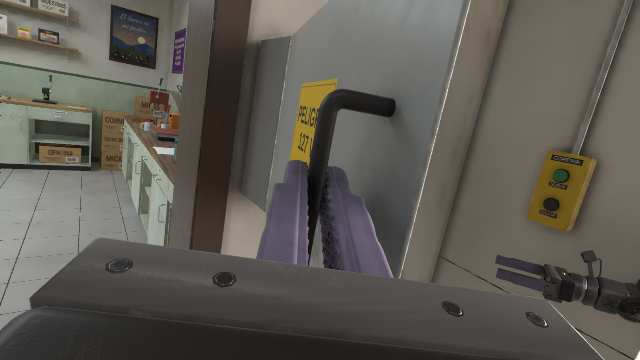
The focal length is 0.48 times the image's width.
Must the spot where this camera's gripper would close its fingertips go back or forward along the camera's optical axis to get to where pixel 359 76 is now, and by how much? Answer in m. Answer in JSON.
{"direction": "forward", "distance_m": 0.030}

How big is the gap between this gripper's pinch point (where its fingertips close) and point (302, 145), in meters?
0.17

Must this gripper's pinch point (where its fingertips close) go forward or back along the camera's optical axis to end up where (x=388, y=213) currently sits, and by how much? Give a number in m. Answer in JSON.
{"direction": "back", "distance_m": 0.026}

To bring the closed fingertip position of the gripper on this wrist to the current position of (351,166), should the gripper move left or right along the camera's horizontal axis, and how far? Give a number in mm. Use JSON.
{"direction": "right", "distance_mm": 25}

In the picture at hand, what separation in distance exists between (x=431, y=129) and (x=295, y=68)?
0.35 m

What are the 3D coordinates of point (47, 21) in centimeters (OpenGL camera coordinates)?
(-363.8, 211.6, -425.1)

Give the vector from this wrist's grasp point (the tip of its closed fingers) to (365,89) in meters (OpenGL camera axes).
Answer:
(0.033, 0.059, -0.018)

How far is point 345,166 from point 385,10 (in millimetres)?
99

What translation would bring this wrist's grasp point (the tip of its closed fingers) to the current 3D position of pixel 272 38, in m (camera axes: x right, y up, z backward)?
(-0.079, 0.249, -0.372)

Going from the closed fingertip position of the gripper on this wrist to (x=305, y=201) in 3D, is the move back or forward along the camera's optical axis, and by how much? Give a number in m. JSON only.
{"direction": "back", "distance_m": 0.053}

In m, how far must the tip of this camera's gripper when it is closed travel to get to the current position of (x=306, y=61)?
0.24

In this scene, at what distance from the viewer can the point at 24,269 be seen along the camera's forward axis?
216.5 centimetres

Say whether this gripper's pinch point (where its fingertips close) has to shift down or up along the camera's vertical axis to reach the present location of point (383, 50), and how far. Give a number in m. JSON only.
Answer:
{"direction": "up", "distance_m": 0.077}

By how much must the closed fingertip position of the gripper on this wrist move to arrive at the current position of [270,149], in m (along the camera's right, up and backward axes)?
(-0.082, 0.054, -0.368)

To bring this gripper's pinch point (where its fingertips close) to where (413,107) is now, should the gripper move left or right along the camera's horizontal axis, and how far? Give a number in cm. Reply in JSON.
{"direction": "right", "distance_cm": 4.7}

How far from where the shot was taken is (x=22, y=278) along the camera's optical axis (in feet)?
6.80

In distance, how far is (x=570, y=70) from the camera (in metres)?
0.88

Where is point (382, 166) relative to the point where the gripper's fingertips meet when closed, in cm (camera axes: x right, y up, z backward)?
(3.7, 0.9, 1.5)

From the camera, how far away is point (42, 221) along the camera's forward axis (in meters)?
2.85

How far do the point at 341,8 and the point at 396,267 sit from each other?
0.22 meters
